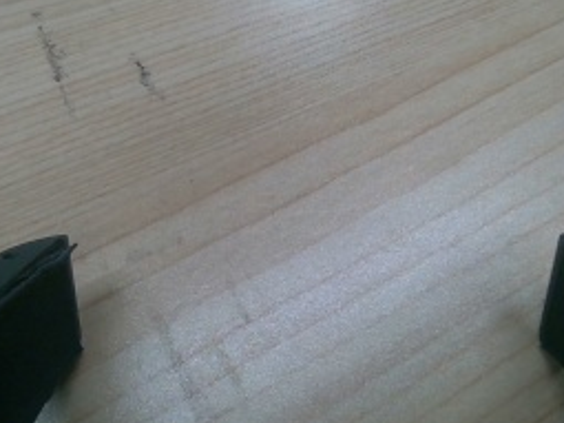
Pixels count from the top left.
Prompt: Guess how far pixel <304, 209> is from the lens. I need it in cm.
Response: 11.0

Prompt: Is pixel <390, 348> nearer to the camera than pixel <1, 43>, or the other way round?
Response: pixel <390, 348>

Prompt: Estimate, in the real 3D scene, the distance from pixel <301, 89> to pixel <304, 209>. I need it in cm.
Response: 3.5

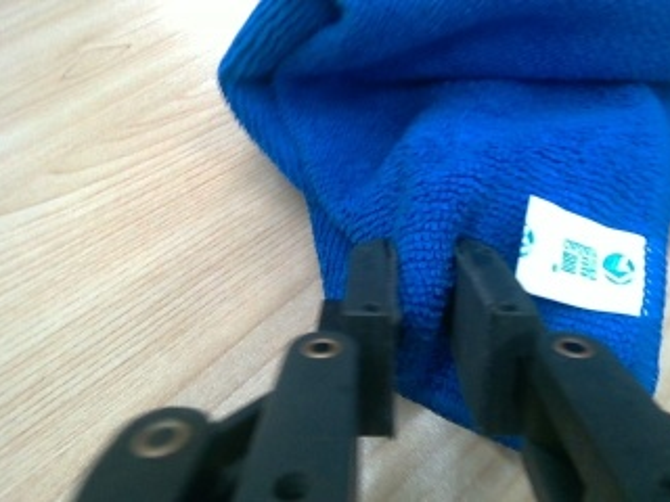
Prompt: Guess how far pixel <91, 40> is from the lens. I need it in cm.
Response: 21.5

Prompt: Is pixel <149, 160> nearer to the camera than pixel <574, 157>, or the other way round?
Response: pixel <574, 157>

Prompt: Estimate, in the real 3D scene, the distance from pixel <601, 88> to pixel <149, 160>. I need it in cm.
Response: 15.3

